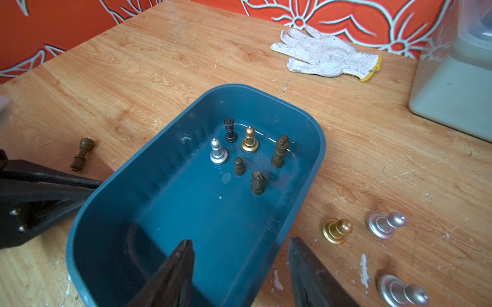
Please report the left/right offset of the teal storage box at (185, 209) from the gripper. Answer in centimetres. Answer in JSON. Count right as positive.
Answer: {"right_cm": -7.0}
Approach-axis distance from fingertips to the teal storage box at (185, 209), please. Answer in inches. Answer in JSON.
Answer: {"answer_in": 3.9}
